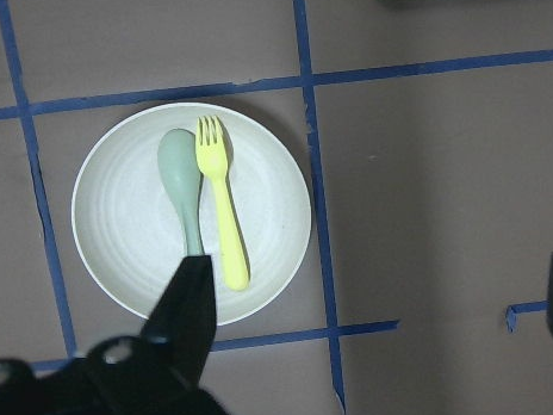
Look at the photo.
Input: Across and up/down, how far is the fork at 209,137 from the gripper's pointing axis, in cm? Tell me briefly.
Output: The gripper should go 12.8 cm left and 2.9 cm down.
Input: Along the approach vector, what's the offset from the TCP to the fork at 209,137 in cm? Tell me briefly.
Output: Something like 30.5 cm.
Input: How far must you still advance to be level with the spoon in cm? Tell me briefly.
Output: Close to 29.9 cm.
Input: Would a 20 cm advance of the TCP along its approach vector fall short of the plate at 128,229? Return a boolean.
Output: true
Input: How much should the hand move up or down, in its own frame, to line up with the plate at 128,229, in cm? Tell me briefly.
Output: It's 11.2 cm down.
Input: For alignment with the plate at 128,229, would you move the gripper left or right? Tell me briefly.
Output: The plate at 128,229? left.
